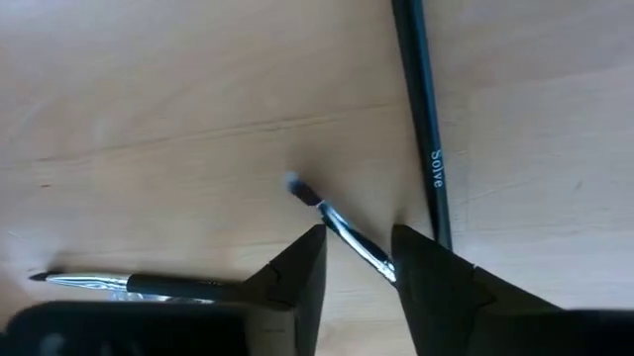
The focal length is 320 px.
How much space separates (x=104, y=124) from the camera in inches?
4.15

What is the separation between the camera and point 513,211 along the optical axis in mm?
97

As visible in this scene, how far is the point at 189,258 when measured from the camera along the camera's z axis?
136 mm

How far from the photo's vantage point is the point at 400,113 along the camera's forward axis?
0.087m

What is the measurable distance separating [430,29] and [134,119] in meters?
0.091

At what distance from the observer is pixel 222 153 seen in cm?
10.4

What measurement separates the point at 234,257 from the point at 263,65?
0.260 feet

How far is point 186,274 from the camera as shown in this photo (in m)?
0.143

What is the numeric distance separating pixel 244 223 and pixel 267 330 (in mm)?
82

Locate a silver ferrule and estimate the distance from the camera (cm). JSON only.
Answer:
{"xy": [332, 220], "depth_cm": 10.9}

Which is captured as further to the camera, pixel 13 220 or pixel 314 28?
pixel 13 220

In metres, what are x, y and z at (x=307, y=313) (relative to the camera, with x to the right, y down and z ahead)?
(-0.003, 0.030, 0.073)

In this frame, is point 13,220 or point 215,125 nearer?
point 215,125

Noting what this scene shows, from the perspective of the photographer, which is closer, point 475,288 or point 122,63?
point 475,288

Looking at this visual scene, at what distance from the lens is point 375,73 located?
0.083 meters

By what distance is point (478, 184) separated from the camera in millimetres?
95

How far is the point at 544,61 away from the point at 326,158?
0.060 metres

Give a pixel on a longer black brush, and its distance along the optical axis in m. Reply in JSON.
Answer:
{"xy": [425, 119], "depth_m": 0.086}

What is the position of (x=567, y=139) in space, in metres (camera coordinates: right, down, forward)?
(0.065, -0.011, 0.083)
